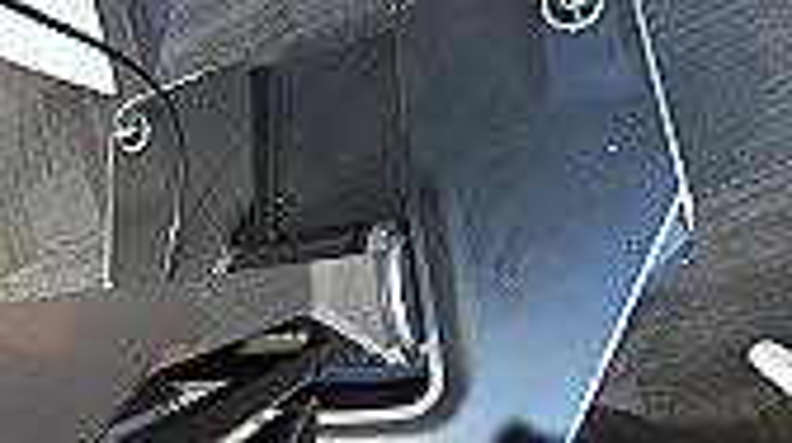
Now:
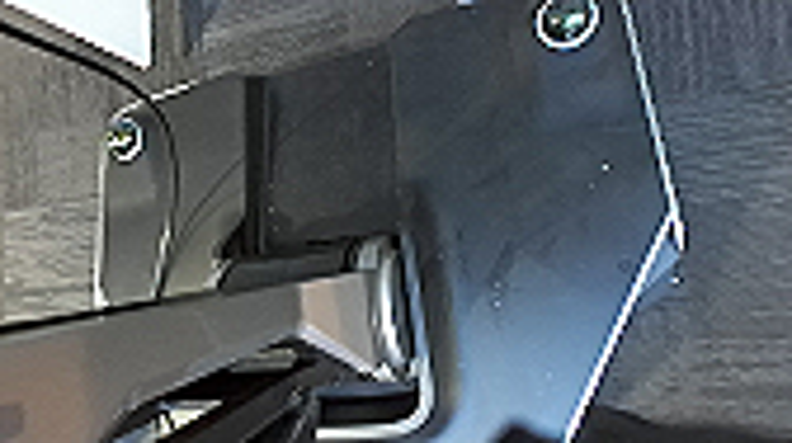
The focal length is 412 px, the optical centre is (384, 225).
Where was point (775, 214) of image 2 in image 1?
[731, 54]
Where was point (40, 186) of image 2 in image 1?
[37, 240]
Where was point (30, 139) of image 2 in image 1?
[19, 199]
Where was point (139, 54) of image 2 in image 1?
[102, 82]
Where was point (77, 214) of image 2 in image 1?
[77, 257]
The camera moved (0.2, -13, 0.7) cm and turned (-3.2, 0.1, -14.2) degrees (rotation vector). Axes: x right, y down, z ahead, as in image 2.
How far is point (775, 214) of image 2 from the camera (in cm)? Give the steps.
Same point in image 1: (731, 54)
Lens distortion: small
With the camera's turn undone = (731, 54) rotated by (3.2, -0.1, 14.2) degrees = (771, 120)
Shift in y = 120 - 214 = -94 px
Pixels from centre = 120 - 225 = -105 px
Depth = (focal length * move down - pixels from centre * move ahead) / shift = (412 * (-13) - (-105) * 0.7) / (-94) = (-5356 - (-73.5)) / (-94) = -5282.5 / (-94) = 56.2 cm
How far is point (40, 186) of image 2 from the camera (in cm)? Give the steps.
Same point in image 1: (37, 240)
Lens distortion: small
With the camera's turn undone = (37, 240) rotated by (3.2, -0.1, 14.2) degrees = (44, 131)
Shift in y = 131 - 186 = -55 px
Pixels from centre = 131 - 225 = -94 px
Depth = (focal length * move down - pixels from centre * move ahead) / shift = (412 * (-13) - (-94) * 0.7) / (-55) = (-5356 - (-65.8)) / (-55) = -5290.2 / (-55) = 96.2 cm
